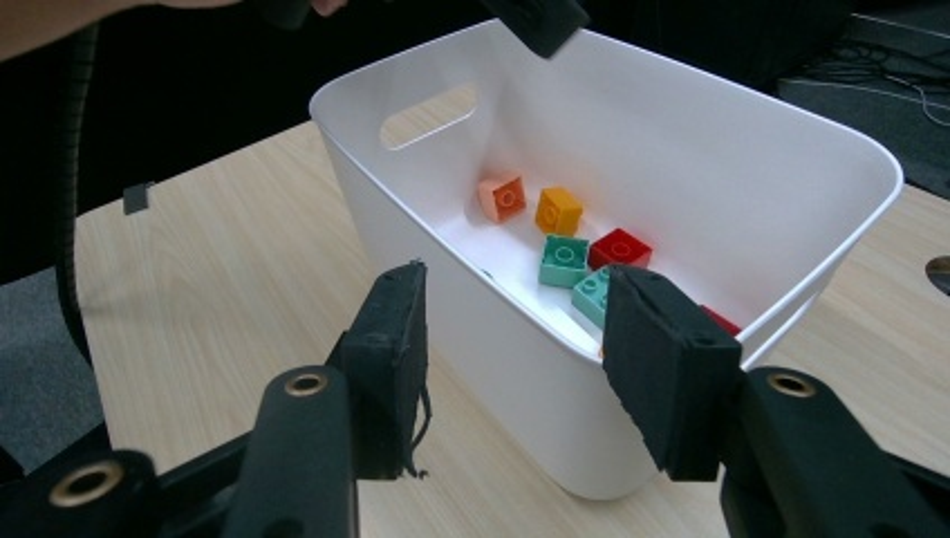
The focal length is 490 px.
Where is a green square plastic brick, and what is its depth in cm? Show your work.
Pixel: (563, 272)
Edges: (560, 284), (567, 238)
Size in the image = sqrt((567 - 560)^2 + (284 - 238)^2) = 47 px
Actual size: about 3.5 cm
Distance = focal length * actual size / size in the image = 490 * 3.5 / 47 = 36.5 cm
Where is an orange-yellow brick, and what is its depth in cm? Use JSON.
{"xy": [559, 207], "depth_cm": 36.7}
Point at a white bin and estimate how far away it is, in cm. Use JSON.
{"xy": [740, 182], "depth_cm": 27.2}
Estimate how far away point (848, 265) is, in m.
0.354
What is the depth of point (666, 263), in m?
0.344
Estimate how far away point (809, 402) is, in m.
0.063
